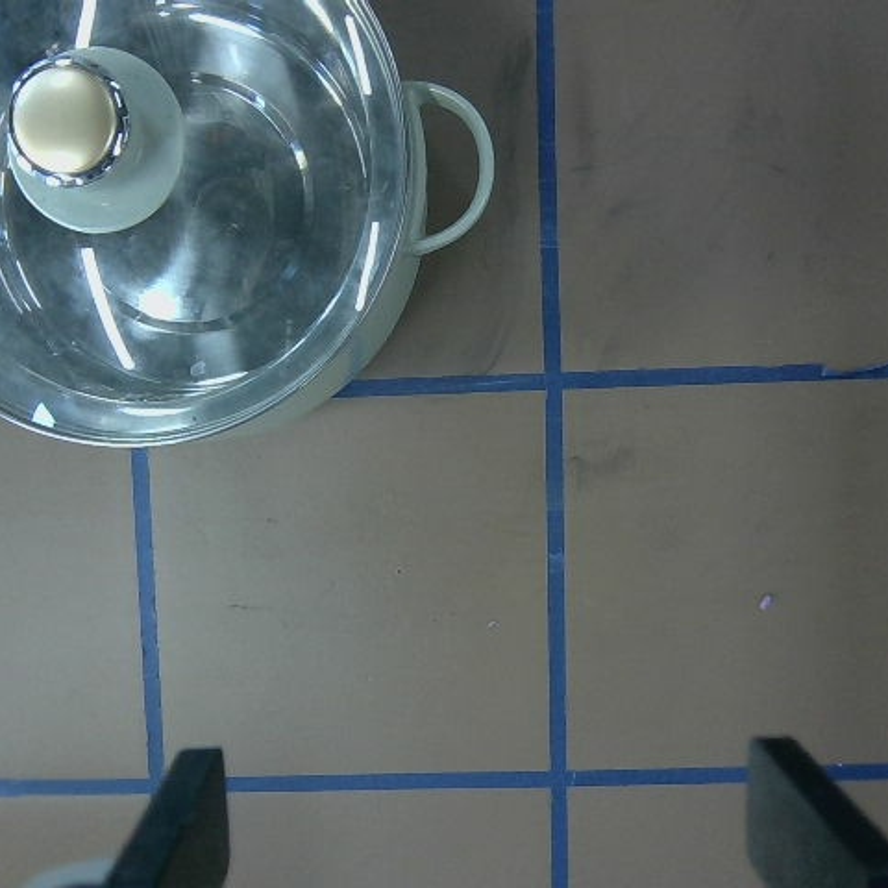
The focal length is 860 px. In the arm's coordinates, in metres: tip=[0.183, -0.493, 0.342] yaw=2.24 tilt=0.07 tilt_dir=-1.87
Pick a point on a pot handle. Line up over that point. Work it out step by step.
Pot handle: at (422, 93)
Where the gripper would land: (464, 524)
Offset right in the image: about -0.016 m
Offset up in the image: about 0.200 m
Image right, in the arm's axes = (cos(yaw), sin(yaw)) = (cos(2.24), sin(2.24)) = (-0.620, 0.784)
Image up, in the arm's axes = (-sin(yaw), cos(yaw)) = (-0.784, -0.620)
Move = offset right * image right + offset up * image up = -0.016 * (-0.620, 0.784) + 0.200 * (-0.784, -0.620) = (-0.147, -0.137) m
New position = tip + move = (0.183, -0.493) + (-0.147, -0.137) = (0.036, -0.630) m
Length of the move = sqrt((-0.147)^2 + (-0.137)^2) = 0.201 m
Lined up already (within 0.02 m)? 0.201 >= 0.02, so no
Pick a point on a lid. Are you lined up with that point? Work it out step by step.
Lid: at (126, 204)
Where the gripper would land: (464, 524)
Offset right in the image: about -0.125 m
Offset up in the image: about 0.143 m
Image right, in the arm's axes = (cos(yaw), sin(yaw)) = (cos(2.24), sin(2.24)) = (-0.620, 0.784)
Image up, in the arm's axes = (-sin(yaw), cos(yaw)) = (-0.784, -0.620)
Move = offset right * image right + offset up * image up = -0.125 * (-0.620, 0.784) + 0.143 * (-0.784, -0.620) = (-0.035, -0.187) m
New position = tip + move = (0.183, -0.493) + (-0.035, -0.187) = (0.148, -0.680) m
Length of the move = sqrt((-0.035)^2 + (-0.187)^2) = 0.190 m
Lined up (within 0.02 m)? 0.190 >= 0.02, so no
